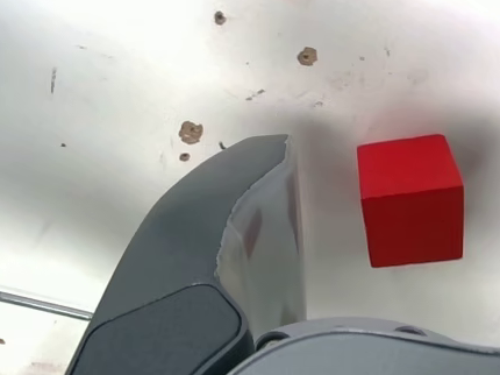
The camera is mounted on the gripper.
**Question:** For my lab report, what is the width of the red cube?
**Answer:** 38 mm

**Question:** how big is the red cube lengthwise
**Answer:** 55 mm

